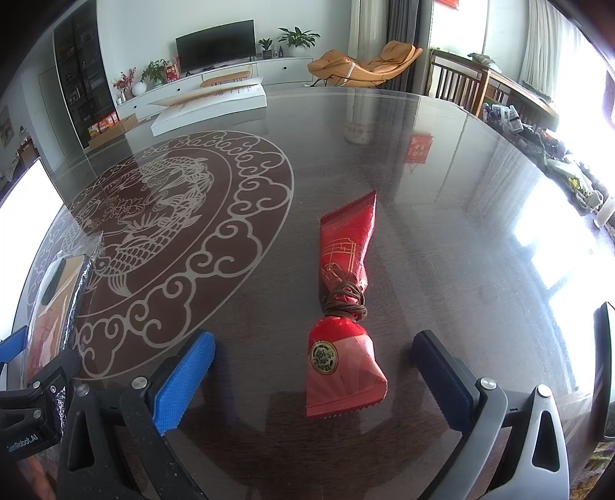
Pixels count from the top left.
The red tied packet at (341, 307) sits 10 centimeters from the camera.
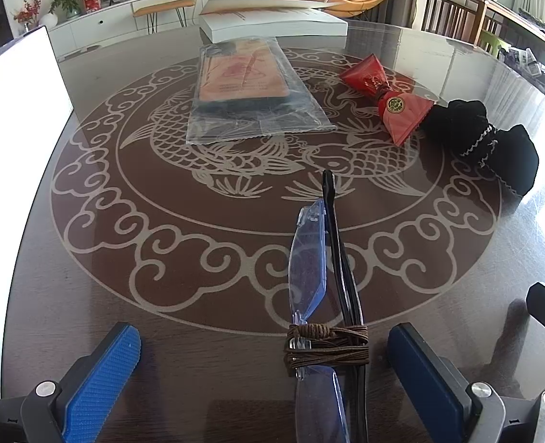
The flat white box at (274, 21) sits 35 centimeters from the camera.
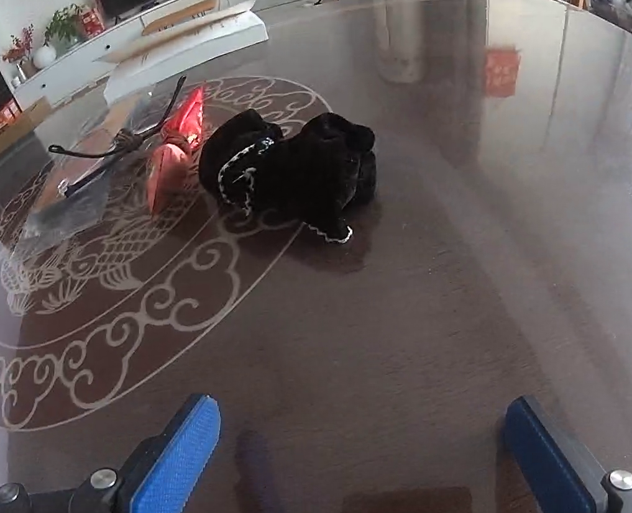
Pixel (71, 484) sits 12 centimeters from the camera.
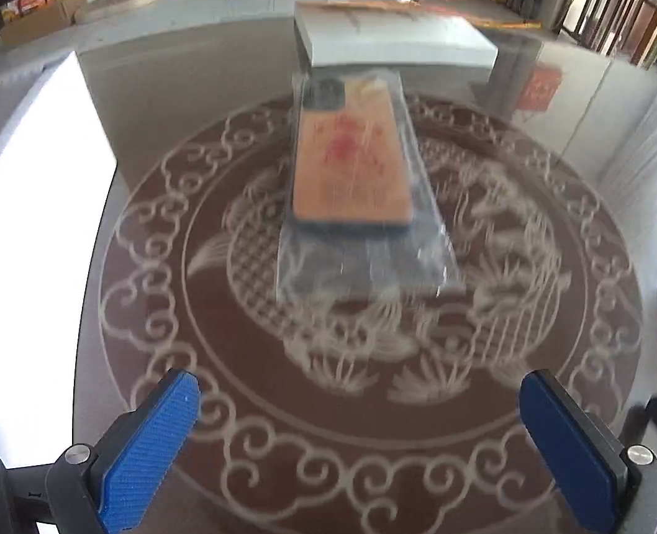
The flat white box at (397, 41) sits 32 centimeters from the camera.
